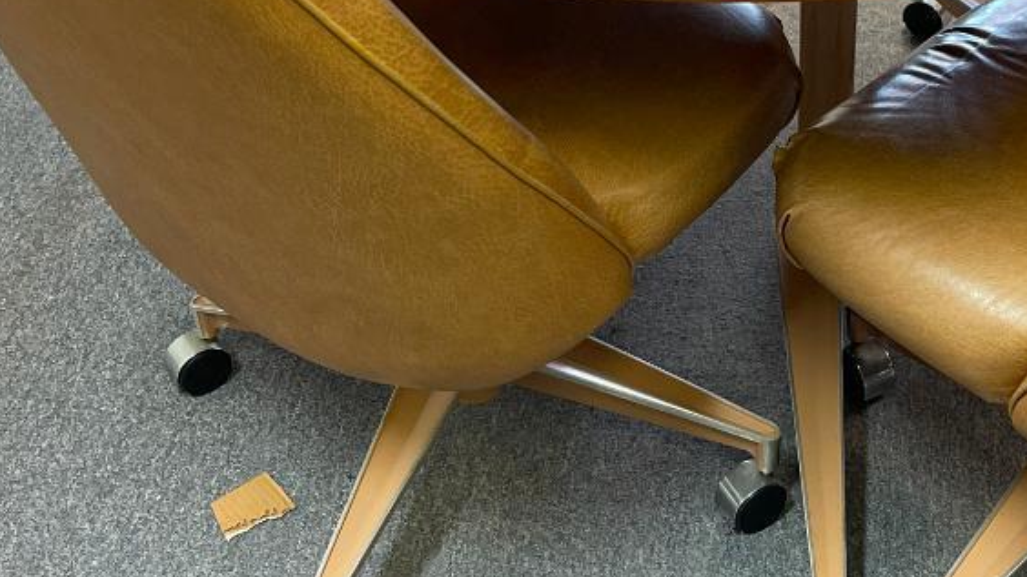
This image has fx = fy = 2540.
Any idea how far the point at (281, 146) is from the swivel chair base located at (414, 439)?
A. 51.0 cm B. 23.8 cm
A.
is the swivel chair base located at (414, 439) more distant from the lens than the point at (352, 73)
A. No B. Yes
B.
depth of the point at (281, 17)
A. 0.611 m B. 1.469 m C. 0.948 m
B.
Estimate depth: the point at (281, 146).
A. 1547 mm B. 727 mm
A.
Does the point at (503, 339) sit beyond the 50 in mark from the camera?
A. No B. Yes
B.
